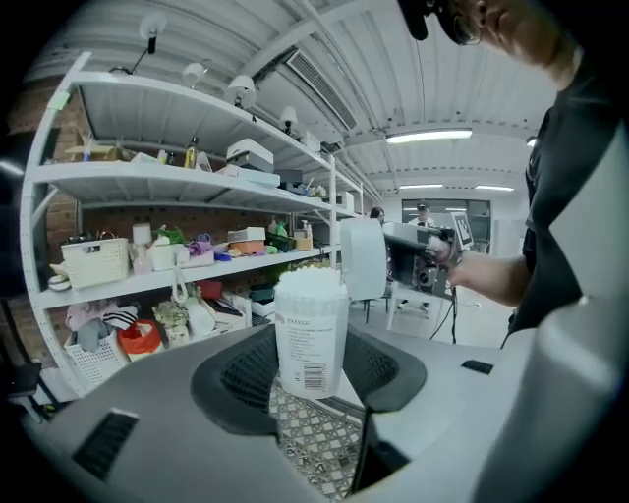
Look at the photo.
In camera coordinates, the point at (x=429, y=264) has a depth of 21.5 centimetres.
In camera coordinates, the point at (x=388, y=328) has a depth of 137.4 centimetres.
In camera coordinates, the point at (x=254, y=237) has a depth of 87.6 centimetres.
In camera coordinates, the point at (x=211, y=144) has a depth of 82.8 centimetres.
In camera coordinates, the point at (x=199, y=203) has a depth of 94.6 centimetres.
